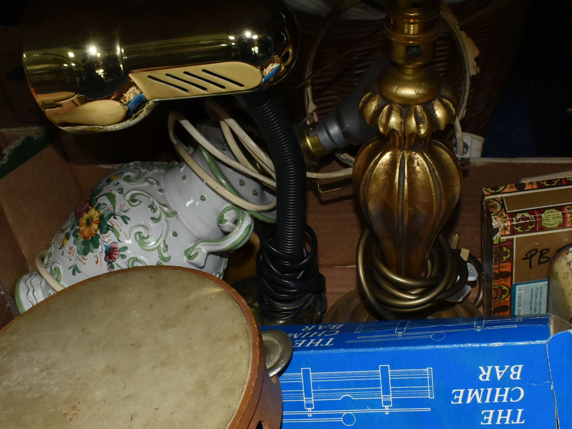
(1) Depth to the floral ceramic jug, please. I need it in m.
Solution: Looks like 0.718 metres.
